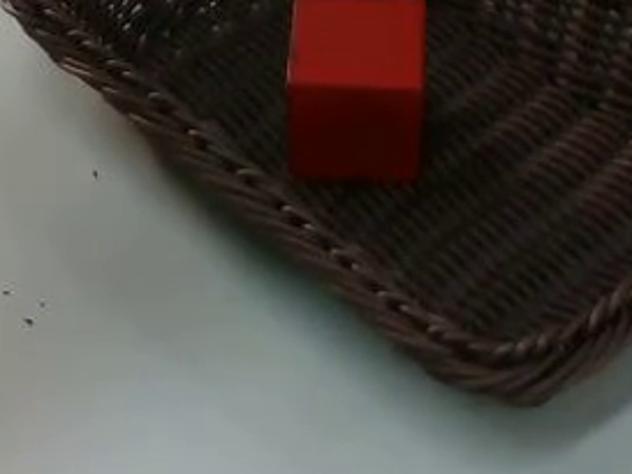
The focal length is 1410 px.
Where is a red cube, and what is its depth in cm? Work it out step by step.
Pixel: (357, 54)
Opposite edges: (287, 84), (421, 90)
Size in pixels = sqrt((421 - 287)^2 + (90 - 84)^2) = 134 px
Physical size: about 4.7 cm
Depth = focal length * physical size / size in pixels = 1410 * 4.7 / 134 = 49.5 cm
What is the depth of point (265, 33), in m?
0.587
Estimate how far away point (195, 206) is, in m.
0.542
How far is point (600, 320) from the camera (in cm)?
41.9
